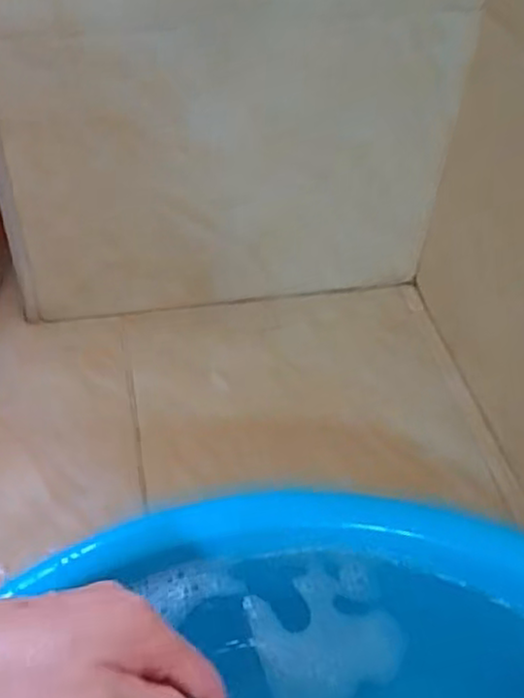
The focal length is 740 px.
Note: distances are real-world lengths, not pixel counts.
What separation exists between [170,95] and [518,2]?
27.3 cm

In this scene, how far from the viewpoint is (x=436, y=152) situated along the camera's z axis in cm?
69.4

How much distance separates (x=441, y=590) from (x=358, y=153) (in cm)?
42.0

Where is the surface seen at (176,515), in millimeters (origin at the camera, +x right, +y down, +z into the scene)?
(-48, 93, 406)

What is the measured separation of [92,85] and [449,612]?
0.476m

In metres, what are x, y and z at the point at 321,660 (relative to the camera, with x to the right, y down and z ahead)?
(0.031, 0.162, 0.376)

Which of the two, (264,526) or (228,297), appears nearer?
(264,526)

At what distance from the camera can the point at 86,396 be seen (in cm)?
67.1

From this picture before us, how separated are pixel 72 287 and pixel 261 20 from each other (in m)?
0.304

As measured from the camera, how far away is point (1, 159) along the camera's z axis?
0.661 m

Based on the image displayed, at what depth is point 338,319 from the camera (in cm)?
78.9

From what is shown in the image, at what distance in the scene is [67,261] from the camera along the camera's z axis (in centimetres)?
72.6

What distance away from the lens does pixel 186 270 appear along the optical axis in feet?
2.438

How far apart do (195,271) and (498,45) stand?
0.326m

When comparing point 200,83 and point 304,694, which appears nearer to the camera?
point 304,694

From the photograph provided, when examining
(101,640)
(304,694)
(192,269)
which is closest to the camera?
(101,640)

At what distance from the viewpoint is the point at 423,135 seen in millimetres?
680

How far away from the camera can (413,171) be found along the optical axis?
2.320 feet

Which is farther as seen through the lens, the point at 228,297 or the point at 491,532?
the point at 228,297

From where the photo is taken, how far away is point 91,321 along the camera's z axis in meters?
0.760

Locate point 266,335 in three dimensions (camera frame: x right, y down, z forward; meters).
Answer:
(0.004, -0.012, 0.740)

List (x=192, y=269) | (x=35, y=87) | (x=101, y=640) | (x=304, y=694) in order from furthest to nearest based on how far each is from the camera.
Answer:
(x=192, y=269), (x=35, y=87), (x=304, y=694), (x=101, y=640)

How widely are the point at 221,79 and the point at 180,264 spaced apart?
0.182 metres
